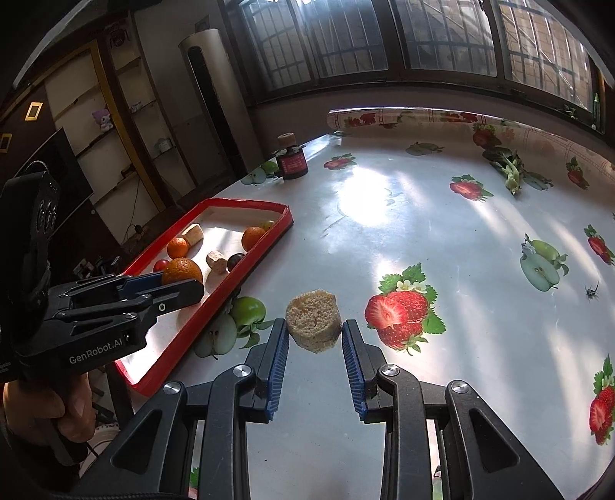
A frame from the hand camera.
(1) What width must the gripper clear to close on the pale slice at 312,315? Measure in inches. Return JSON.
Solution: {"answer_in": 1.0}
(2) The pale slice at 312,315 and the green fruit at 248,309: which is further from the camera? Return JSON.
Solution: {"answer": "green fruit"}
